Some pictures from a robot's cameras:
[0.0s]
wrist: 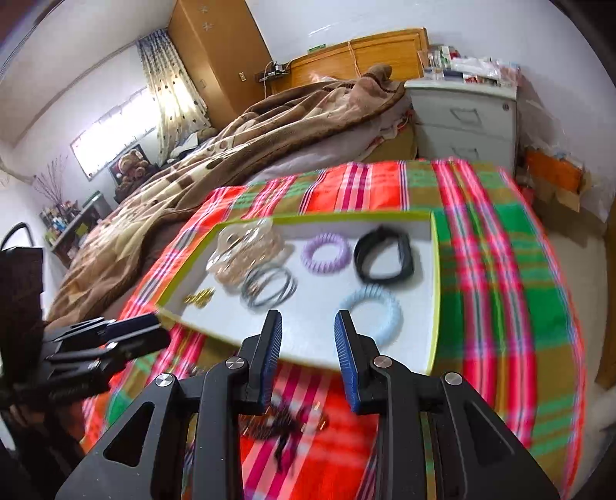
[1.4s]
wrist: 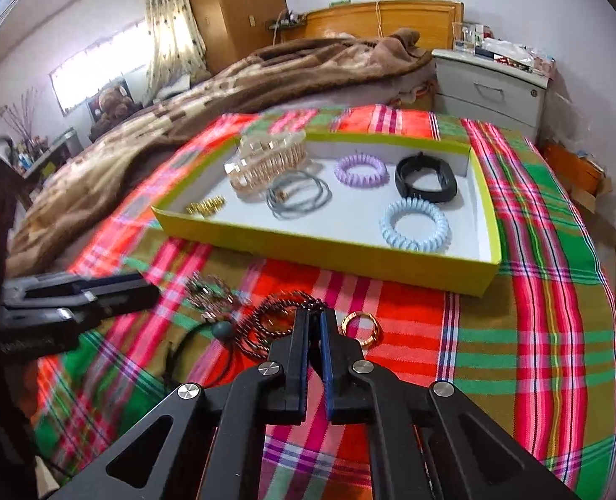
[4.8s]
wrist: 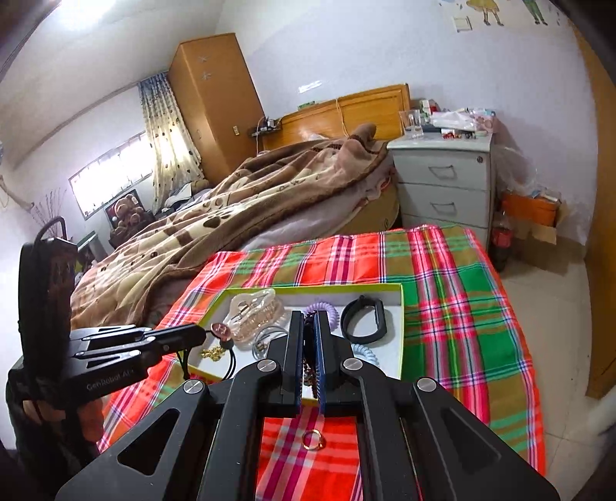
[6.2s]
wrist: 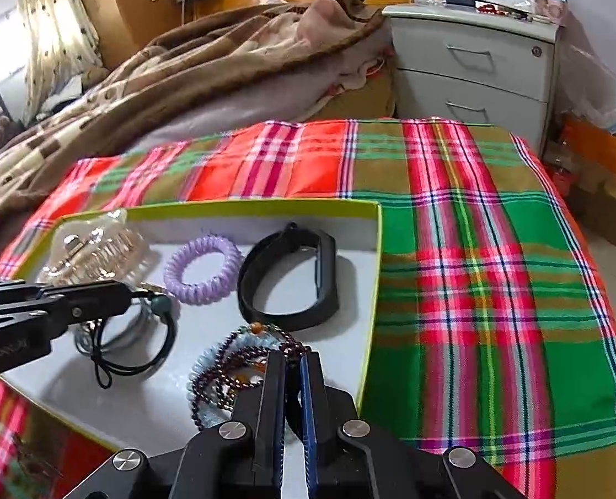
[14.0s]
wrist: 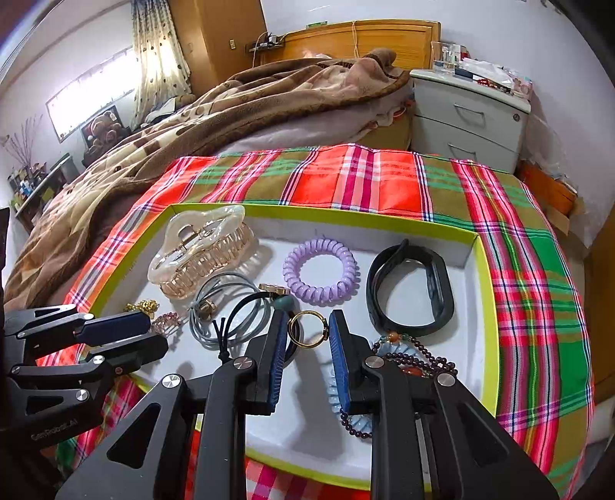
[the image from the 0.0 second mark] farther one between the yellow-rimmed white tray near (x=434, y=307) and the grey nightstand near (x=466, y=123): grey nightstand
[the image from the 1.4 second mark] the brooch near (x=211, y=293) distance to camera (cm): 16.9
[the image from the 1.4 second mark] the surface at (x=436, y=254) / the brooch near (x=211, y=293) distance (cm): 14.5
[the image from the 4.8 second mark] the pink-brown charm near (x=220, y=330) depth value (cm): 20.0
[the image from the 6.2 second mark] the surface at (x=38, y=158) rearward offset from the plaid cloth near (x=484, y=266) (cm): 49.2
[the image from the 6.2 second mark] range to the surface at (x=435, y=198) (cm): 22.2
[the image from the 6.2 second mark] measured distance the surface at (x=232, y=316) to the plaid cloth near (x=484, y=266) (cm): 14.4
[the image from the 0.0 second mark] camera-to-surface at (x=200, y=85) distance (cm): 172.9
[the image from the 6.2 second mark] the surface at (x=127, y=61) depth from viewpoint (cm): 107.9
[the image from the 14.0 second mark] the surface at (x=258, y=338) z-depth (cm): 9.5
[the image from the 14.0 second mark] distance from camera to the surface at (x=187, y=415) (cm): 6.1
